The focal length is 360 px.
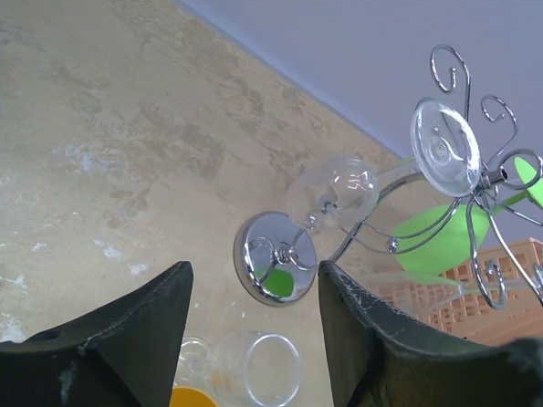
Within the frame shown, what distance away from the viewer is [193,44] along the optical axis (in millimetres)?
609

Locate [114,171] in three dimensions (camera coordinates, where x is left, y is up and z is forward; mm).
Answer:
(201, 41, 454)

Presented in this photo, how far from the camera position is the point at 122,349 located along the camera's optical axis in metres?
0.077

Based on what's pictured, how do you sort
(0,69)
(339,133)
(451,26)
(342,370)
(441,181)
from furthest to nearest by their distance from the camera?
(339,133), (451,26), (0,69), (441,181), (342,370)

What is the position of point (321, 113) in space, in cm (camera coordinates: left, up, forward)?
(-10.7, 19.1, 75.6)

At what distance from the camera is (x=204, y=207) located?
1.683 feet

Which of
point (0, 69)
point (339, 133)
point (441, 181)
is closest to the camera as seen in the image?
point (441, 181)

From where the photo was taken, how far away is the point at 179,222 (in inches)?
19.00

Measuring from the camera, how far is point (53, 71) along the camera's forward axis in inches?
17.70

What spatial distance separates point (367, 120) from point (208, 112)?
415 millimetres

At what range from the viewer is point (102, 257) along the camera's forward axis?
1.351ft

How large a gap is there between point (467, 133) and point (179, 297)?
9.11 inches

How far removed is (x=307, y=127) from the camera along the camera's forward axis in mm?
713

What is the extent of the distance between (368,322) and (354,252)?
60.8cm

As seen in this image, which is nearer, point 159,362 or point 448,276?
point 159,362

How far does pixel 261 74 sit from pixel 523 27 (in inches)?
18.03

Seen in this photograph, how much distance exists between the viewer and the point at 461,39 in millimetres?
629

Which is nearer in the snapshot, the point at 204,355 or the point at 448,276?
the point at 204,355

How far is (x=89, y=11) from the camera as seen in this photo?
51.0cm

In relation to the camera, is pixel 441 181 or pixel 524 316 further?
pixel 524 316

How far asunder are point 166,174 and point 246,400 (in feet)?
1.044

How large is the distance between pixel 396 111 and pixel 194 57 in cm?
45.8

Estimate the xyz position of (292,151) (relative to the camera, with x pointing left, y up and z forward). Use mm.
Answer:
(-39, 98, 663)
